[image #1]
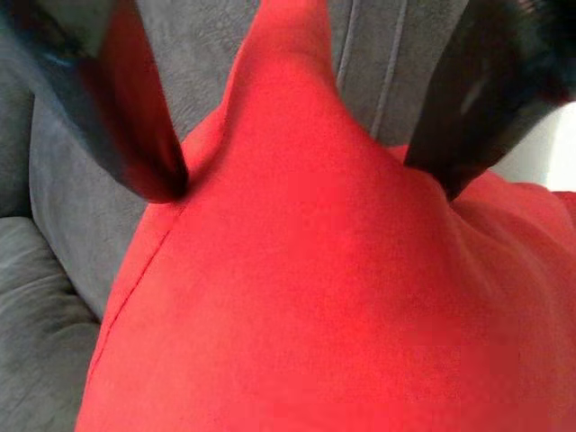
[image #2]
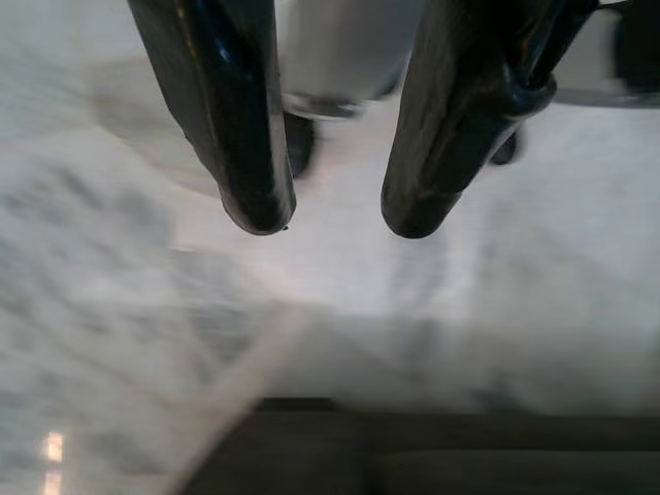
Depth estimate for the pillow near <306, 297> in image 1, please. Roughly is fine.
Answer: 6 cm
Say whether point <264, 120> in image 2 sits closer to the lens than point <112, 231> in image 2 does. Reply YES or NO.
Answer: YES
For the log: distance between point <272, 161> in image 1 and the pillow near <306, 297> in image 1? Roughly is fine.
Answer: 3 cm
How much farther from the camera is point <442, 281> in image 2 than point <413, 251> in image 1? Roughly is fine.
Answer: 60 cm
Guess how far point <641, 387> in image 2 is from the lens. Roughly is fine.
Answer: 80 cm
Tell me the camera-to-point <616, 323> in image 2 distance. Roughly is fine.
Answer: 78 cm
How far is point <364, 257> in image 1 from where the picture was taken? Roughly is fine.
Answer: 6 cm
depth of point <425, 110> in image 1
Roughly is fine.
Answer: 7 cm
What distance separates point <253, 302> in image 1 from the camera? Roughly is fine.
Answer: 6 cm
